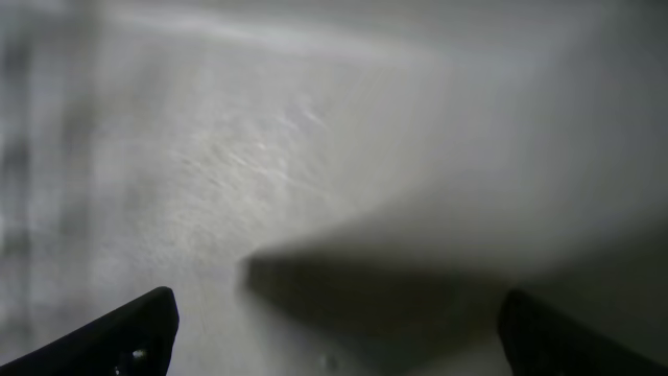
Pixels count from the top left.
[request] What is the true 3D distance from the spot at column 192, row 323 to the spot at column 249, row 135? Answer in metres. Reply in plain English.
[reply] 0.075 meters or so.
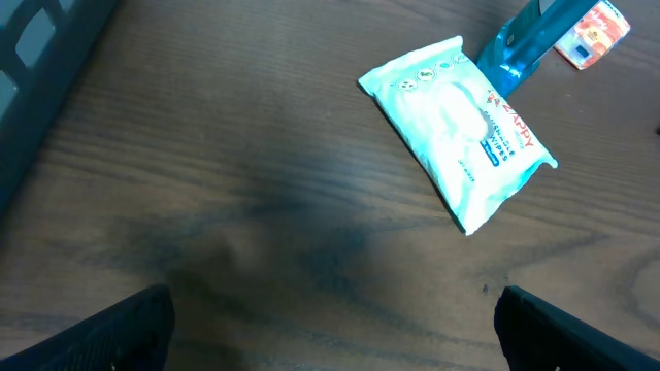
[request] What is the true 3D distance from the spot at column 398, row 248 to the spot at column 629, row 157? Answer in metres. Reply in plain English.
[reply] 0.235 meters or so.
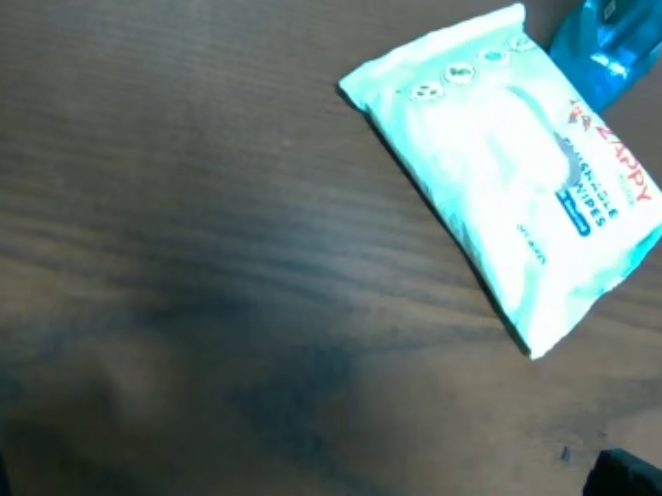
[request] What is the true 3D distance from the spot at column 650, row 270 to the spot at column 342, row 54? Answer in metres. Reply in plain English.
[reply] 0.157 meters or so.
